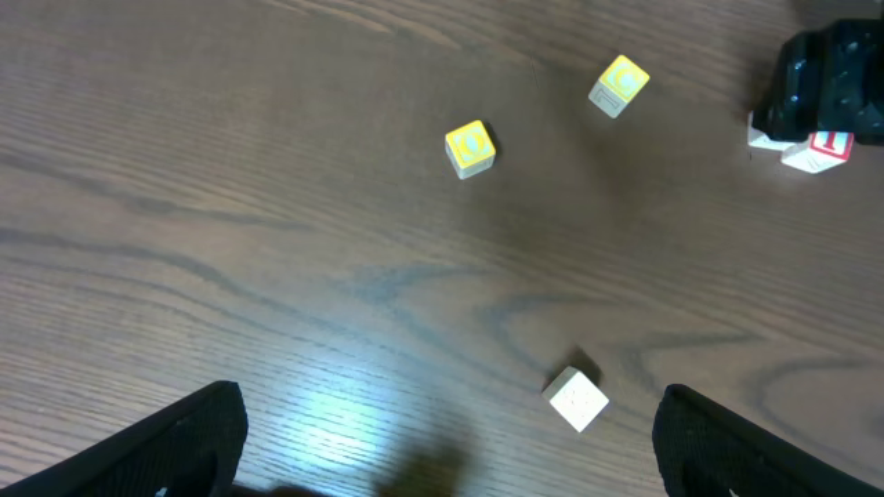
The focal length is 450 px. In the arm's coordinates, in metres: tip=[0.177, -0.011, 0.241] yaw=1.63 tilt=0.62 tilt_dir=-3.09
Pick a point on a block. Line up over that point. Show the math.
Block: pixel (572, 394)
Going straight down, the gripper lands at: (440, 346)
Offset right in the image ≈ 0.091 m
Offset up in the image ≈ -0.030 m
Image right, in the arm's axes = (cos(yaw), sin(yaw)) = (cos(1.63), sin(1.63)) = (-0.059, 0.998)
Image up, in the arm's axes = (-sin(yaw), cos(yaw)) = (-0.998, -0.059)
Move = offset right × image right + offset up × image up = 0.091 × (-0.059, 0.998) + (-0.030) × (-0.998, -0.059) = (0.025, 0.093) m
Goal = tip + move = (0.177, -0.011) + (0.025, 0.093) = (0.202, 0.082) m
Length of the move = √(0.025² + 0.093²) = 0.096 m
Lined up before the move (within 0.02 m)? 0.096 ≥ 0.02, so no
